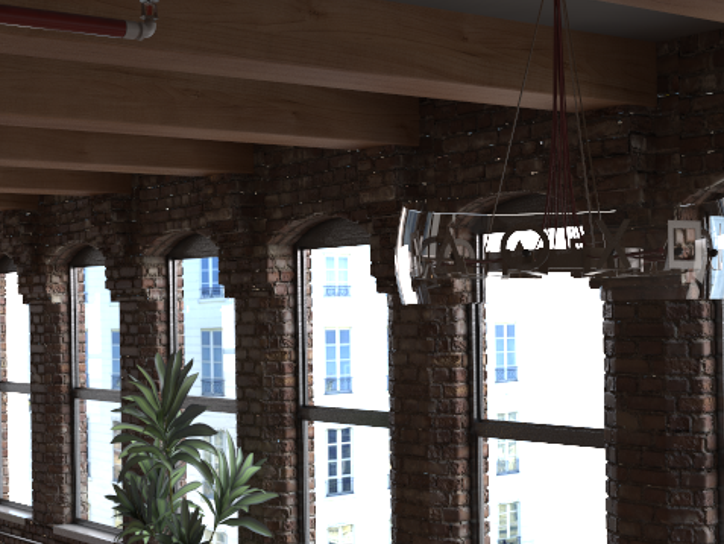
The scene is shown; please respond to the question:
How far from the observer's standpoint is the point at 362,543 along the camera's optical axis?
24.7ft

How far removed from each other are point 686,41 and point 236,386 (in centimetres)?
376

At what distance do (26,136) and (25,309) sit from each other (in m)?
4.18

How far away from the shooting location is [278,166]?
780 cm

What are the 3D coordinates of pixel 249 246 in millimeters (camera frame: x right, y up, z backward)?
(-668, 148, -7955)

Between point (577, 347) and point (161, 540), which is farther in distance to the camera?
point (161, 540)

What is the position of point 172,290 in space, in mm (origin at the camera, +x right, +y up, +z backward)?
(-1296, -129, -9110)

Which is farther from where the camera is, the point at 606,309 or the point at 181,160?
the point at 181,160

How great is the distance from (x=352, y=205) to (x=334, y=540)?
195cm

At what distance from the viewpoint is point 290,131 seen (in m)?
6.34

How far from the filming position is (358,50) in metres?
4.71

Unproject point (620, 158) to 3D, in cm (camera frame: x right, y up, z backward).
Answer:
(105, 46, -563)

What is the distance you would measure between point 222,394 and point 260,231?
130 centimetres

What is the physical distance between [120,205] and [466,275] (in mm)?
6345

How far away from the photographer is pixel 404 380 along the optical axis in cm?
700

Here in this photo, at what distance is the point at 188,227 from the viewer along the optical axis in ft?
28.0

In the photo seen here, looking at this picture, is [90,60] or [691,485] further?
[691,485]

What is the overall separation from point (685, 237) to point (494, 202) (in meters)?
0.42

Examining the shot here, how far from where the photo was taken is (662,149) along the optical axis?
569 cm

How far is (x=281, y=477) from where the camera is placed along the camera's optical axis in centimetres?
793

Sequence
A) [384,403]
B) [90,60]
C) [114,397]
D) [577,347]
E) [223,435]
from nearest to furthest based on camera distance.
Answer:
[90,60], [577,347], [384,403], [223,435], [114,397]

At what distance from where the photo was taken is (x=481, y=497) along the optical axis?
267 inches

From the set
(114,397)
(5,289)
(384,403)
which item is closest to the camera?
(384,403)
